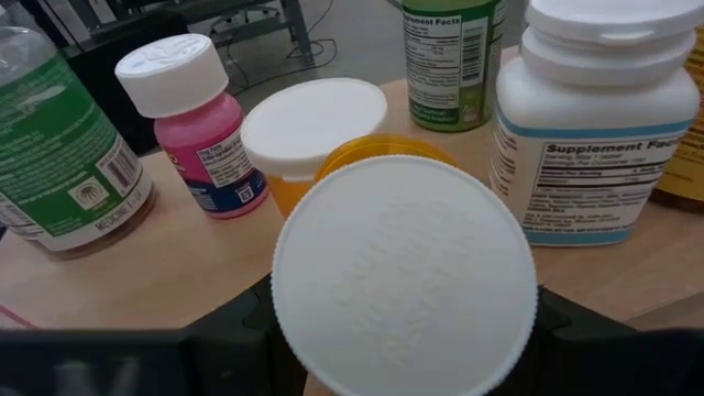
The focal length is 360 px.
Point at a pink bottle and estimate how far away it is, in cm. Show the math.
Location: (198, 125)
Edges: (155, 42), (241, 213)
Span in pixels = √((241 - 155)² + (213 - 42)²) = 191 px
Real span ≈ 8.1 cm
Depth = focal length · real span / span in pixels = 360 · 8.1 / 191 = 15.3 cm
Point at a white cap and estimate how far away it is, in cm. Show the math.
Location: (406, 274)
Edges: (272, 275), (535, 275)
Span in pixels = 535 - 272 = 263 px
Real span ≈ 4.4 cm
Depth = focal length · real span / span in pixels = 360 · 4.4 / 263 = 6.0 cm
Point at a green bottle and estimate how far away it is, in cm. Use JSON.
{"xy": [451, 55], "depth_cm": 16.7}
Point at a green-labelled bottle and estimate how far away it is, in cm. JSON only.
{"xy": [55, 143], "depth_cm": 14.5}
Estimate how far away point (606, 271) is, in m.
0.124
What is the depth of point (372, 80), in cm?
217.3
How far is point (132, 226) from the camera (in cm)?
18.3
